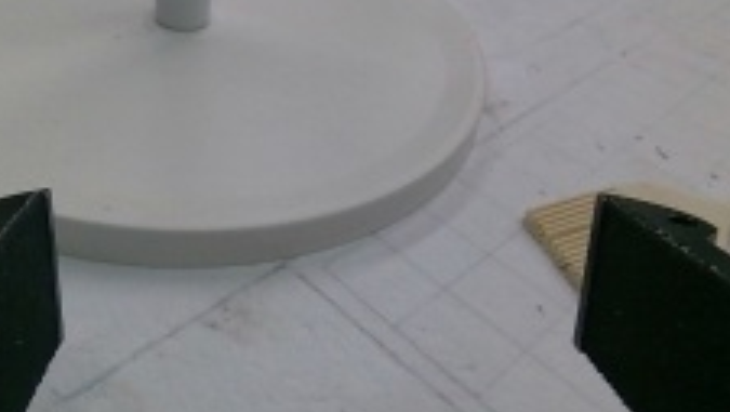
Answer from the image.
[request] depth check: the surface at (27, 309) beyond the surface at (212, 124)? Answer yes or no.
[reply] No.
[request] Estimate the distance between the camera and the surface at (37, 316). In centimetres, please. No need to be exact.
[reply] 9
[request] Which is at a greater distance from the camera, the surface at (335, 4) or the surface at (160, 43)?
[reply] surface at (335, 4)
